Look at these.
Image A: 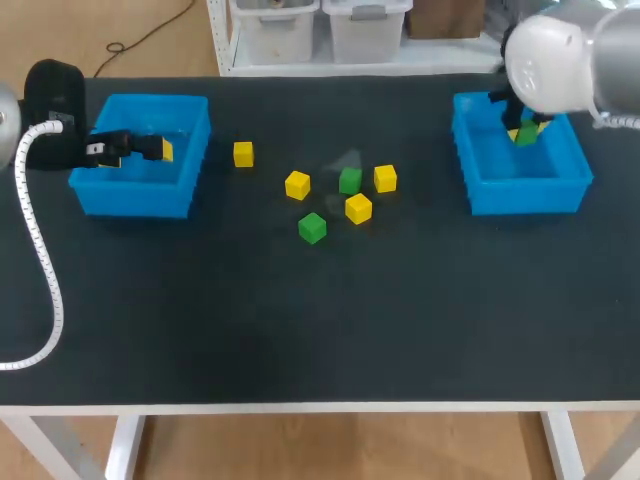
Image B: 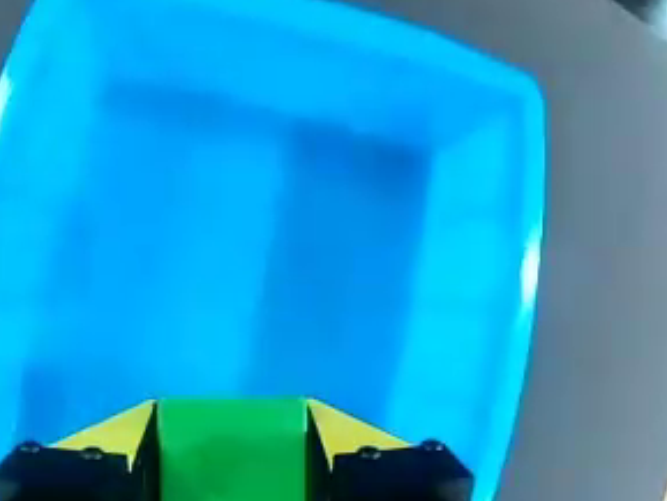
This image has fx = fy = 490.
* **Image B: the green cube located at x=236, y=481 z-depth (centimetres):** 9.6
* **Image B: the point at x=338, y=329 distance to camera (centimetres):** 19.7
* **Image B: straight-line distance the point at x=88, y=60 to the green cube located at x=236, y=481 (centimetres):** 15.6
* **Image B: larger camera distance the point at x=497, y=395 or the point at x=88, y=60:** point at x=88, y=60
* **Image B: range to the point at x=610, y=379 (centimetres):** 24.3
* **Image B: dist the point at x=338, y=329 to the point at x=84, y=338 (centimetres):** 10.1
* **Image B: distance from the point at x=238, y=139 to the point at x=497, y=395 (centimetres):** 13.8
